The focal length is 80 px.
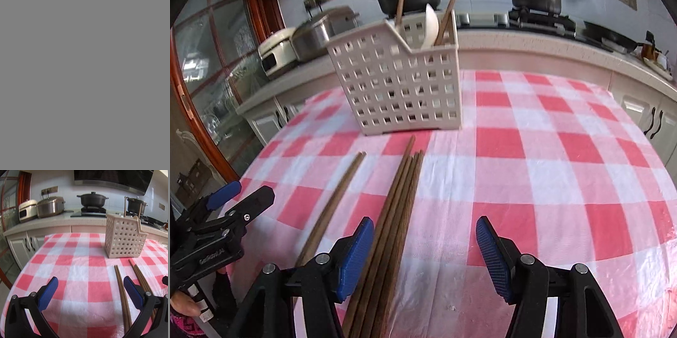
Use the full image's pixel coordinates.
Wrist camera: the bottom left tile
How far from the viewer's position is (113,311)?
127 mm

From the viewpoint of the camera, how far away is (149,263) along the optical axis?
9.45 inches

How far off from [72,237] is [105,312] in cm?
39.6

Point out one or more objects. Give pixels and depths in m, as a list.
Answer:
- steel cooker (50, 206): 0.584 m

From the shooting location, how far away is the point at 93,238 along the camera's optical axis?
0.42 metres

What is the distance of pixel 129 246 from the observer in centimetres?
24.5

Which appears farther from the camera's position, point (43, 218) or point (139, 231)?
point (43, 218)

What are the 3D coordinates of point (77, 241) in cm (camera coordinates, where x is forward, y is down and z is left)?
(39.9, -6.5, 3.1)

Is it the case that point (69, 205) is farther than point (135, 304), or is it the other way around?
point (69, 205)

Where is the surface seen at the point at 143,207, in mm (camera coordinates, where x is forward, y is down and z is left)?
(518, -459, -561)

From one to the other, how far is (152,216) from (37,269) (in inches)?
59.86

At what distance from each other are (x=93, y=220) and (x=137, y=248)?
291 millimetres

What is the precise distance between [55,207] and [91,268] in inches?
26.75

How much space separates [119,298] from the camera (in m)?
0.15

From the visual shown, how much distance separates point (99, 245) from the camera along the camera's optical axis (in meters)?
0.36

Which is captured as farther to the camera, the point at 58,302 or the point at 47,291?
the point at 58,302

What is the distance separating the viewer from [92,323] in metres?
0.11

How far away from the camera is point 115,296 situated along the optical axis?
0.16 m
